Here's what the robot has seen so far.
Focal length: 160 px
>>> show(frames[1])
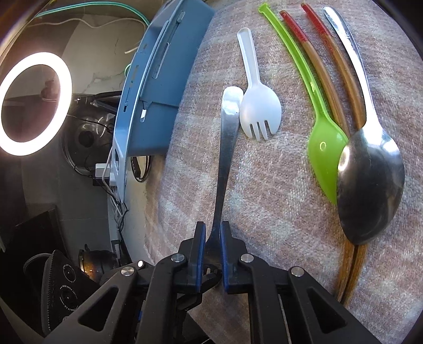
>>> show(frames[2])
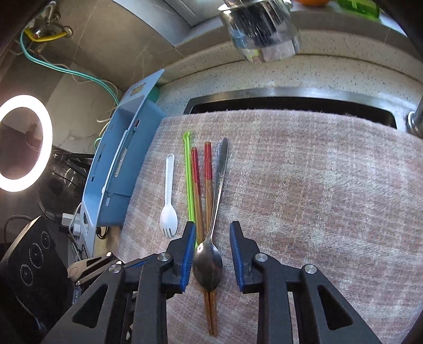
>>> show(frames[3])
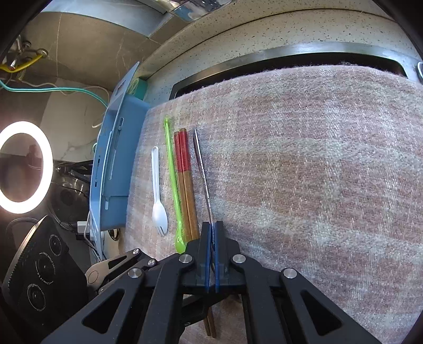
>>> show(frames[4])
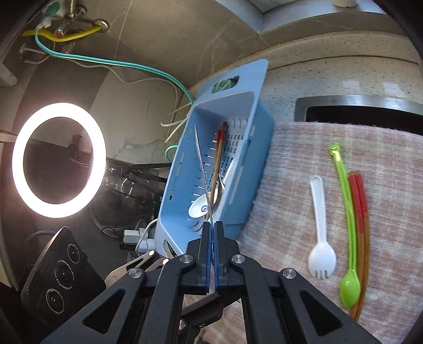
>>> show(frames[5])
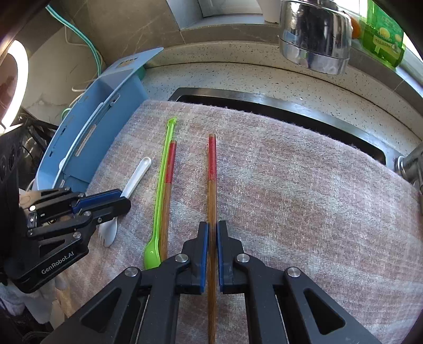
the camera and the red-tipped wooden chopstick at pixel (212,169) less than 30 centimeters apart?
Yes.

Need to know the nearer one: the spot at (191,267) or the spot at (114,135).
The spot at (191,267).

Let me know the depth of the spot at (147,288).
About 6.2 centimeters.

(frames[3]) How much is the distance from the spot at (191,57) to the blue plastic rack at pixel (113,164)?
About 24.3 centimeters.

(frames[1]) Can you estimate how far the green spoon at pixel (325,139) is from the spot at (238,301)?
About 13.3 centimeters.

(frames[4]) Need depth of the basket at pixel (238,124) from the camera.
About 30.3 centimeters.

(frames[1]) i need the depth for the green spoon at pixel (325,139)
About 6.1 centimeters.

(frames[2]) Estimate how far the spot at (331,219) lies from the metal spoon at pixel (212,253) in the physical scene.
About 10.6 centimeters.

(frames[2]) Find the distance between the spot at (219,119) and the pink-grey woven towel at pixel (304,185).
About 12.7 centimeters.

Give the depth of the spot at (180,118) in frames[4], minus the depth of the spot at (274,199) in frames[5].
39.0 centimeters.

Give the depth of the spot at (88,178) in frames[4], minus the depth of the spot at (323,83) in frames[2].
14.5 centimeters.

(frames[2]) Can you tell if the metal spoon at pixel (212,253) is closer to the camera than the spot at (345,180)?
No.

